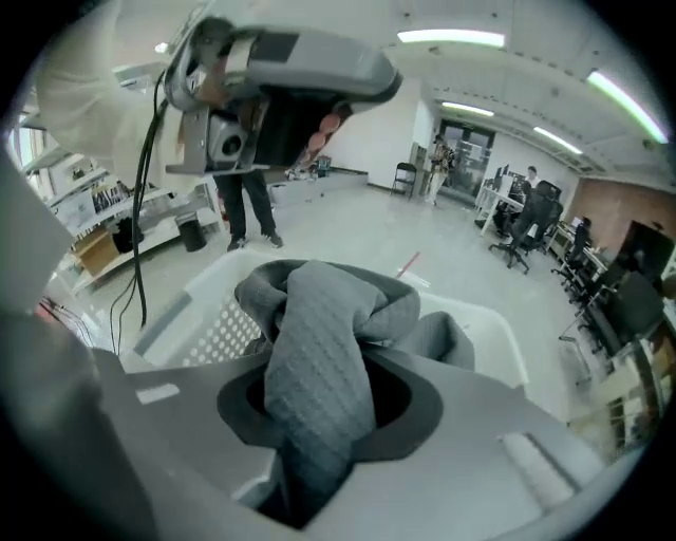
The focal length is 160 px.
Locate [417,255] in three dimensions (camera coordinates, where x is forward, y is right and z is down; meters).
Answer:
(1.521, 0.838, -0.119)

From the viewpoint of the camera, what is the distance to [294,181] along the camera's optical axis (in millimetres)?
2538

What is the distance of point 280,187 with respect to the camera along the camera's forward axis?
7.466 ft

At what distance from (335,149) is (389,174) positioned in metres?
1.926

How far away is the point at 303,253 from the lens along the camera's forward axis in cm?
143.7

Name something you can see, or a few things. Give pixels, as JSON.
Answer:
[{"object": "basket", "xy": [206, 323]}, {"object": "ribbed grey cloth", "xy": [316, 359]}]

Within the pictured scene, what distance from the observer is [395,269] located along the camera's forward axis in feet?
4.329

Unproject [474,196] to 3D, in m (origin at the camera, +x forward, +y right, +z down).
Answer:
(4.218, 4.801, -2.441)

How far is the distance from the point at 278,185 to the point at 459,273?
2.712m

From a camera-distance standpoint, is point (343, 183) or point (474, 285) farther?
point (343, 183)

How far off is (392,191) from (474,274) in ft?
9.729

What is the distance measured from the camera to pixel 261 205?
50.19 inches

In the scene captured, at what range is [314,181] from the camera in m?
2.837

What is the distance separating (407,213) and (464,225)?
1174mm

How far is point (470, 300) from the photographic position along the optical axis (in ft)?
3.467

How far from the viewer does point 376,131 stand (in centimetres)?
328.6

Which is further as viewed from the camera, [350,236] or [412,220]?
[412,220]
